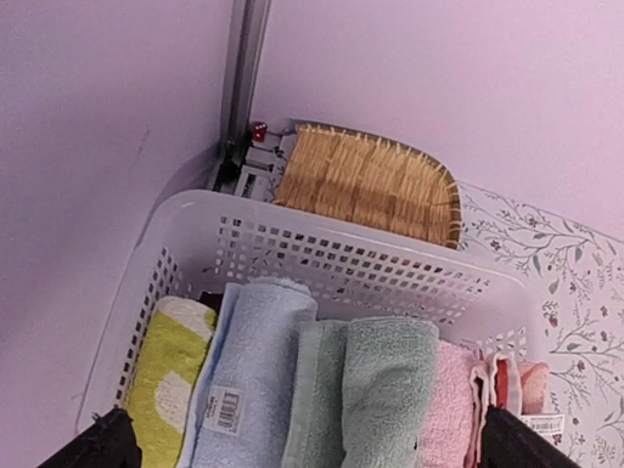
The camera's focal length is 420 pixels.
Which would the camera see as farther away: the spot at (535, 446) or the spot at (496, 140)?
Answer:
The spot at (496, 140).
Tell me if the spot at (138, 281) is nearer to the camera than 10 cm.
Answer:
No.
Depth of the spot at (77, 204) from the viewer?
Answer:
17.4 cm.
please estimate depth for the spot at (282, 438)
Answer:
25.3 cm.
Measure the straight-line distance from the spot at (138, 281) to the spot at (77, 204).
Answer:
11.9 cm.
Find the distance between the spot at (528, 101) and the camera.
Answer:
40.6 cm.
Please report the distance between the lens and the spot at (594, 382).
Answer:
43.6 cm.
